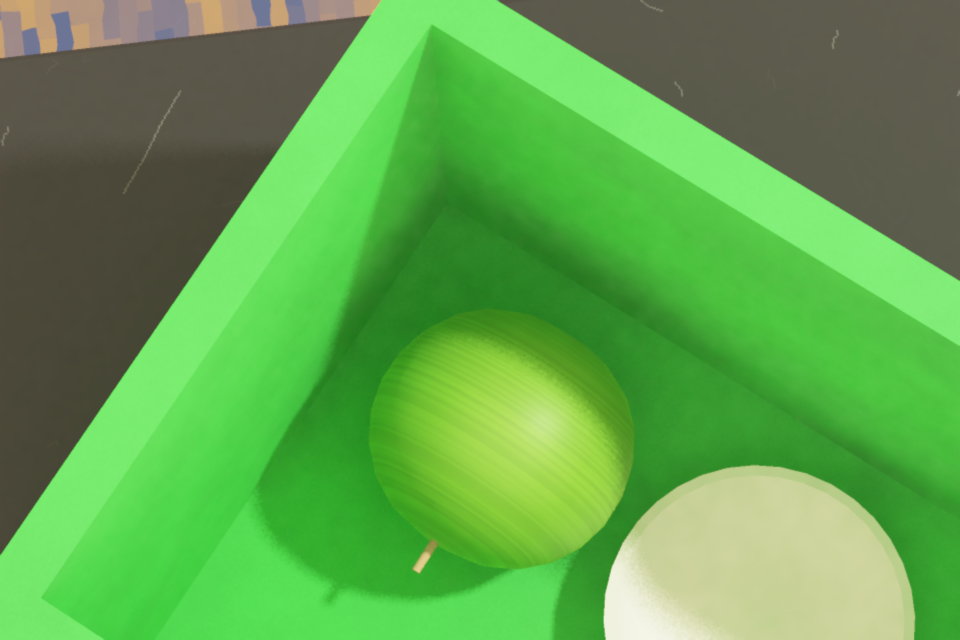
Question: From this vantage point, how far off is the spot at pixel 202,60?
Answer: 89.8 centimetres.

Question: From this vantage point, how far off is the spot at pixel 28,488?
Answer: 86.7 centimetres.

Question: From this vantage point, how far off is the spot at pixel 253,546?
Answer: 85.9 centimetres.

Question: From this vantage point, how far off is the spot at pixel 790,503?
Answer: 84.7 centimetres.

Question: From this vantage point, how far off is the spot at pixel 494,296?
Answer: 87.6 centimetres.

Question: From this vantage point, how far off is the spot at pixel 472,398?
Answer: 79.2 centimetres.

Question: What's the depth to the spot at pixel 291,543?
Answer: 85.9 centimetres.

